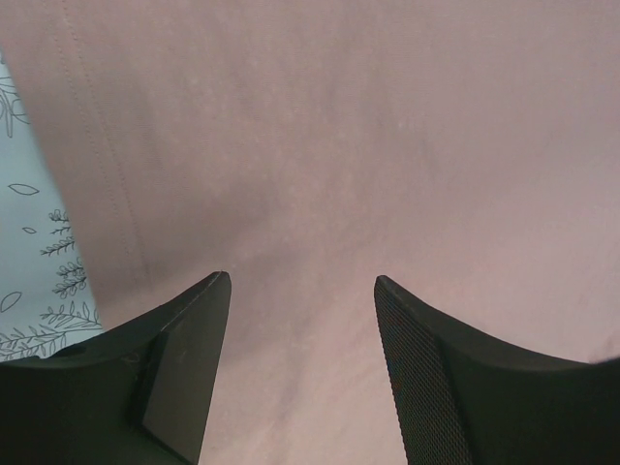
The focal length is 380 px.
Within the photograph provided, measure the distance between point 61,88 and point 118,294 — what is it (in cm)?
9.2

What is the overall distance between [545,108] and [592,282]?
177mm

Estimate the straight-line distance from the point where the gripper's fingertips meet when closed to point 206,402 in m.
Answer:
0.054

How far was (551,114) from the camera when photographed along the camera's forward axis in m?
0.251

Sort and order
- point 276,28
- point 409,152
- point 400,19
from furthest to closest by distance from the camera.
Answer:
1. point 409,152
2. point 400,19
3. point 276,28

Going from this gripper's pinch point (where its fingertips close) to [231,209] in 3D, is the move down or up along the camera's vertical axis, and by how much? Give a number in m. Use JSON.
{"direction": "up", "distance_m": 0.031}

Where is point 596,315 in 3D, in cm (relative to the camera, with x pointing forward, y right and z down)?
(35.0, 27.4, 7.4)

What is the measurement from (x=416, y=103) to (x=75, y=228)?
0.600ft

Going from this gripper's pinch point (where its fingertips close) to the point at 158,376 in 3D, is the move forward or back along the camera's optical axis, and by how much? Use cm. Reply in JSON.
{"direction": "back", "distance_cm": 7.0}

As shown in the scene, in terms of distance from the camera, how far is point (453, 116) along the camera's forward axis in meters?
0.222

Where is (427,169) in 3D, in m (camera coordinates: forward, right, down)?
(0.226, 0.075, -0.040)

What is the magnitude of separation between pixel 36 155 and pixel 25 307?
68 mm

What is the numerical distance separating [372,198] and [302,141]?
54 mm

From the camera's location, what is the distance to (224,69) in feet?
0.553

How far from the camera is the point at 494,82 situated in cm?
22.6

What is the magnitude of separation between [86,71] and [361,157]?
134 mm

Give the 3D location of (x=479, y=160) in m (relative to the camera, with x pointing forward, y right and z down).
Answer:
(0.239, 0.112, -0.048)

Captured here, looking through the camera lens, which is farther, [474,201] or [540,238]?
[540,238]

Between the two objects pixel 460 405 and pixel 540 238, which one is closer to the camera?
pixel 460 405

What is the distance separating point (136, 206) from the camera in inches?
6.77

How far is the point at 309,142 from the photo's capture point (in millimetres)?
194

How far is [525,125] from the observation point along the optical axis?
0.805ft

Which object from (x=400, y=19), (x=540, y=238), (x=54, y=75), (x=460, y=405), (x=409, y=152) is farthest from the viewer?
(x=540, y=238)

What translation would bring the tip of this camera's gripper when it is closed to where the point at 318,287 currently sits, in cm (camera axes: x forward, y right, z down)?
(7.3, 1.1, 1.2)

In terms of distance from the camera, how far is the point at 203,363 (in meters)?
0.115

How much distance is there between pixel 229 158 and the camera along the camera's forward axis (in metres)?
0.181

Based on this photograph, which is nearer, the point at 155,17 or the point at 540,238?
the point at 155,17
